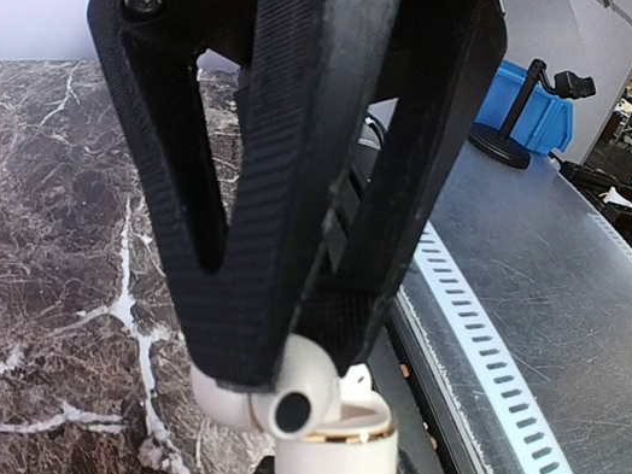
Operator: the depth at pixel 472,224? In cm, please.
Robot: Roughly 37.2 centimeters from the viewpoint.
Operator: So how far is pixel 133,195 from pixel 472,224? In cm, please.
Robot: 29.5 centimeters
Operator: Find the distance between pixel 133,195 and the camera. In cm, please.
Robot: 28.0 centimeters or so.
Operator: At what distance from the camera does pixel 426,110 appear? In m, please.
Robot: Roughly 0.068 meters from the viewpoint.
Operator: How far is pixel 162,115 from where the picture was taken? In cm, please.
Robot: It's roughly 6.3 centimeters from the lens.
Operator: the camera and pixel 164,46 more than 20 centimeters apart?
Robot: no
